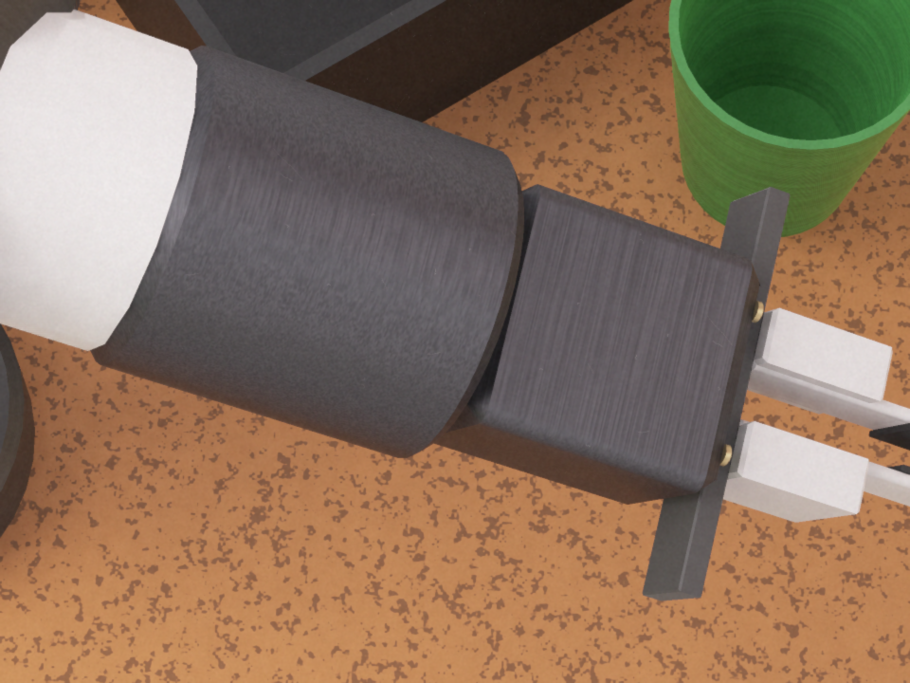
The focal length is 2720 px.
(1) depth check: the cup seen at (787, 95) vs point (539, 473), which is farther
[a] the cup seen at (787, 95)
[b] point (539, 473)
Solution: [a]
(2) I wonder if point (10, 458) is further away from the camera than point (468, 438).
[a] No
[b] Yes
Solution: [b]
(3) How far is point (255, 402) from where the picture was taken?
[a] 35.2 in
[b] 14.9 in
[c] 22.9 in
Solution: [c]
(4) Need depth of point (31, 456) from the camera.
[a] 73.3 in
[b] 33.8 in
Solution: [b]
